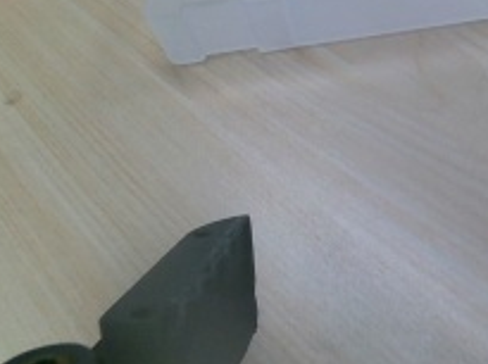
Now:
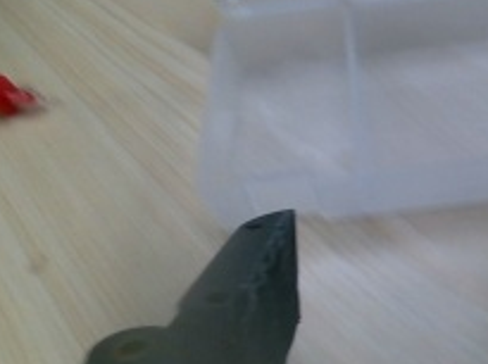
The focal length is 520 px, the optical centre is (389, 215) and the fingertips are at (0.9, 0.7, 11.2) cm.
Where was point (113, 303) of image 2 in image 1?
[79, 123]
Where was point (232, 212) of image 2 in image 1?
[178, 44]
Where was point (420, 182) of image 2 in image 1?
[340, 15]
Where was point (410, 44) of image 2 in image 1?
out of view
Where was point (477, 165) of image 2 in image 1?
out of view
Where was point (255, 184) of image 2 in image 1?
[198, 11]
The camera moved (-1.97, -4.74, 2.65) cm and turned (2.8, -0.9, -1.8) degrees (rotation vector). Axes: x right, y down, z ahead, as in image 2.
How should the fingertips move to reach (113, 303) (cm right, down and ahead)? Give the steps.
Match in image 1: (79, 123)
Lens distortion: small
With the camera's turn undone = (79, 123) rotated by (-2.8, 0.9, 1.8) degrees = (95, 140)
Shift in y = 140 - 303 = -163 px
Pixels from centre = 140 - 215 = -75 px
Depth = (focal length * move down - pixels from centre * move ahead) / shift = (520 * (-4.74) - (-75) * 2.65) / (-163) = (-2464.8 - (-198.75)) / (-163) = -2266.05 / (-163) = 13.9 cm
Right of the camera = (x - centre x) * depth / focal length = (113 - 389) * 13.9 / 520 = -7.4 cm
Down from the camera = (y - centre y) * depth / focal length = (303 - 215) * 13.9 / 520 = 2.4 cm
From the fingertips = (right, down, depth) - fingertips = (-7.4, 2.4, 13.9) - (0.9, 0.7, 11.2) = (-8.3, 1.7, 2.7) cm
Is that point where the fingertips would close? no
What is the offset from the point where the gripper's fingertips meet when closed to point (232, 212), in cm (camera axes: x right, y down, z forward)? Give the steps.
Match in image 1: (178, 44)
Lens distortion: small
With the camera's turn undone = (178, 44) rotated by (-2.8, 0.9, 1.8) degrees = (195, 66)
Shift in y = 66 - 212 = -146 px
Pixels from centre = 66 - 215 = -149 px
Depth = (focal length * move down - pixels from centre * move ahead) / shift = (520 * (-4.74) - (-149) * 2.65) / (-146) = (-2464.8 - (-394.85)) / (-146) = -2069.95 / (-146) = 14.2 cm
Right of the camera = (x - centre x) * depth / focal length = (232 - 389) * 14.2 / 520 = -4.3 cm
Down from the camera = (y - centre y) * depth / focal length = (212 - 215) * 14.2 / 520 = -0.1 cm
From the fingertips = (right, down, depth) - fingertips = (-4.3, -0.1, 14.2) - (0.9, 0.7, 11.2) = (-5.2, -0.8, 3.0) cm
Is that point where the fingertips would close? no
